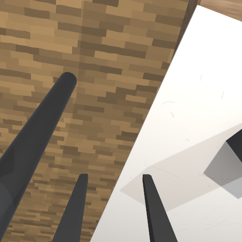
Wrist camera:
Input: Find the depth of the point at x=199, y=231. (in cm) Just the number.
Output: 32.2
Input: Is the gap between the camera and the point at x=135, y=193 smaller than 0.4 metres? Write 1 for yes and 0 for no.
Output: 1
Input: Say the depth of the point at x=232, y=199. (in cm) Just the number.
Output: 28.6
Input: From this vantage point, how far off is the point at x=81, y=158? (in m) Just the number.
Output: 1.351
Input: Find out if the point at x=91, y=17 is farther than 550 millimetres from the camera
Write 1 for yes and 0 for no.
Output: 1
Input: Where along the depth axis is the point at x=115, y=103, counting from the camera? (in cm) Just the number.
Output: 115.9
